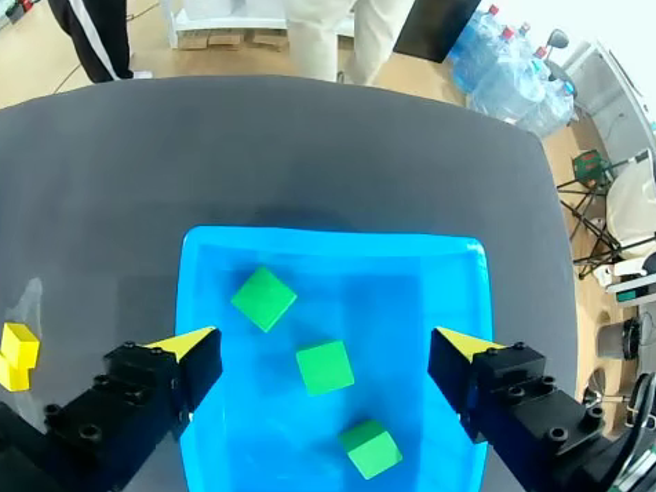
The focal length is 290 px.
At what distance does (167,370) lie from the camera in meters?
0.067

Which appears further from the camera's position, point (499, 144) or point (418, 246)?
point (499, 144)

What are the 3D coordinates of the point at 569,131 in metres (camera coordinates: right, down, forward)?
(1.708, -0.786, 1.407)

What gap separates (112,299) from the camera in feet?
0.590

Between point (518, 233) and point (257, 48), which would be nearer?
point (518, 233)

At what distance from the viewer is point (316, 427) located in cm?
18.0

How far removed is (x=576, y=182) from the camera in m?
1.241

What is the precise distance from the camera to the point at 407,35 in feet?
3.660

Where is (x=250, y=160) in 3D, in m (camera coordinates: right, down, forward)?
(-0.064, -0.069, 0.224)

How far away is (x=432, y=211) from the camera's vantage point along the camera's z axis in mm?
239

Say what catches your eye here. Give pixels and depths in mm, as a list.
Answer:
- green cubes (265, 299): 172 mm

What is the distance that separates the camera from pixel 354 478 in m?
0.172

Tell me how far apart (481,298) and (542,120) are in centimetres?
138.7

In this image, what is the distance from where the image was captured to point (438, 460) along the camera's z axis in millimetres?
156

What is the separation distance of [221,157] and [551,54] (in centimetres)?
179.5

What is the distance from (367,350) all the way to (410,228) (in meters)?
0.103

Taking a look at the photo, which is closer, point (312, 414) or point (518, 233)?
point (312, 414)

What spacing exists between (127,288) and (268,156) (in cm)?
15.6
